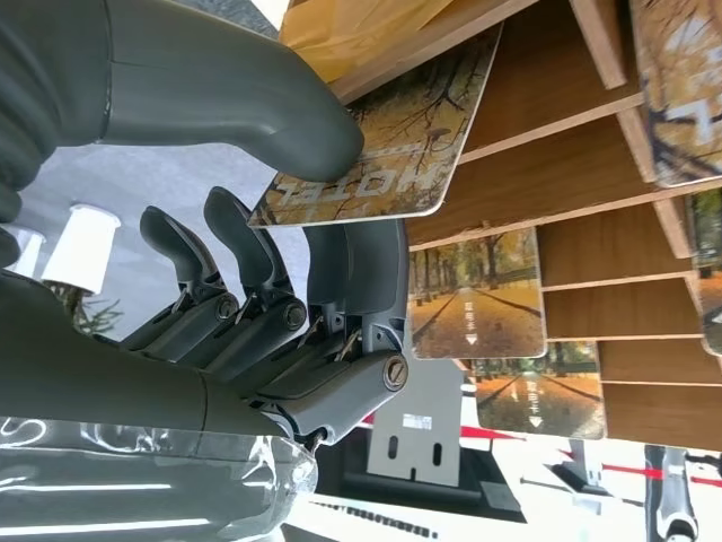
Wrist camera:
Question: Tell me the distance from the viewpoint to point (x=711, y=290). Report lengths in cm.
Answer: Roughly 10.8 centimeters

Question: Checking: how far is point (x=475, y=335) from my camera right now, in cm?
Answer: Roughly 15.2 centimeters

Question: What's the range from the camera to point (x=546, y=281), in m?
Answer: Roughly 0.138 meters

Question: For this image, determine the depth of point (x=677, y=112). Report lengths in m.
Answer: Roughly 0.084 meters

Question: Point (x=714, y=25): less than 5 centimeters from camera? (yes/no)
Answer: No

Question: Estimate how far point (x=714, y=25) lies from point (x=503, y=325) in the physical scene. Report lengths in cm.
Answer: Roughly 8.8 centimeters

